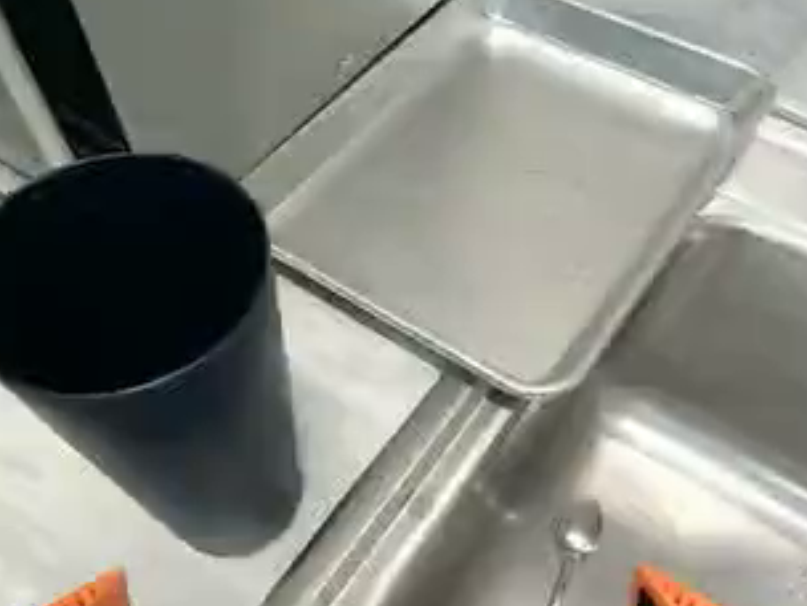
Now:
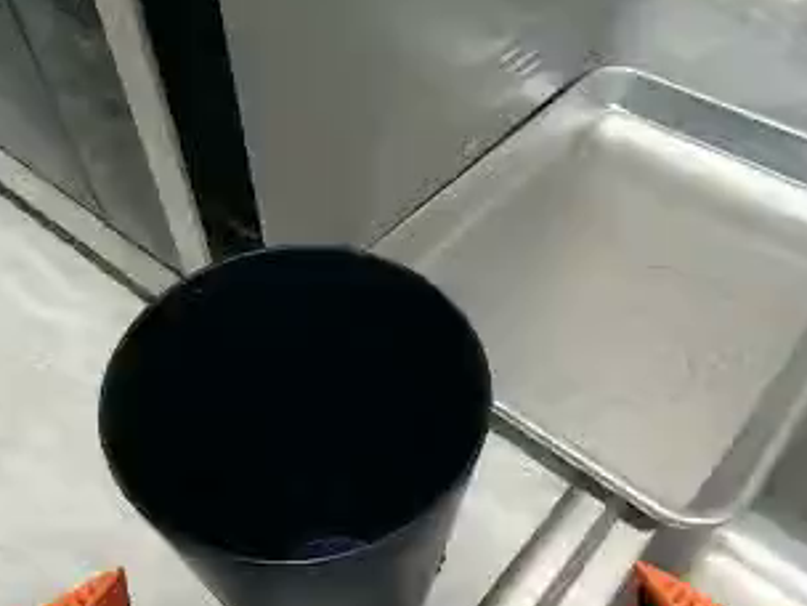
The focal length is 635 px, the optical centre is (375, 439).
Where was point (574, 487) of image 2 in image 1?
[445, 374]
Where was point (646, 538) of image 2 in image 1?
[508, 413]
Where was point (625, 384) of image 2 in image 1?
[493, 280]
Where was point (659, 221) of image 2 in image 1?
[535, 128]
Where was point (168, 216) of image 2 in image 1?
[39, 143]
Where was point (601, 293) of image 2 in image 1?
[477, 199]
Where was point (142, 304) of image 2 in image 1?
hidden
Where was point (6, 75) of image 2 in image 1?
out of view
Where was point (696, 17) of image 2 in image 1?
out of view
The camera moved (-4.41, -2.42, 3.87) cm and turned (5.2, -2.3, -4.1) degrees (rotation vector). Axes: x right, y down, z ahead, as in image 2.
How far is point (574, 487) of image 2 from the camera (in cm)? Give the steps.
Same point in image 1: (445, 374)
Lens distortion: small
With the camera's turn undone = (445, 374) rotated by (-5.2, 2.3, 4.1) degrees = (473, 438)
Shift in x = 473 - 574 = -101 px
Pixels from centre = 473 - 375 = 98 px
Depth = (focal length · move right - pixels from centre · move ahead) / shift = (635 · (-4.41) - 98 · 3.87) / (-101) = (-2800.35 - 379.26) / (-101) = -3179.61 / (-101) = 31.5 cm
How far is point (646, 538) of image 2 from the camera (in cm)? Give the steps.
Same point in image 1: (508, 413)
Lens distortion: small
With the camera's turn undone = (508, 413) rotated by (-5.2, 2.3, 4.1) degrees = (534, 481)
Shift in x = 534 - 646 = -112 px
Pixels from centre = 534 - 375 = 159 px
Depth = (focal length · move right - pixels from centre · move ahead) / shift = (635 · (-4.41) - 159 · 3.87) / (-112) = (-2800.35 - 615.33) / (-112) = -3415.68 / (-112) = 30.5 cm
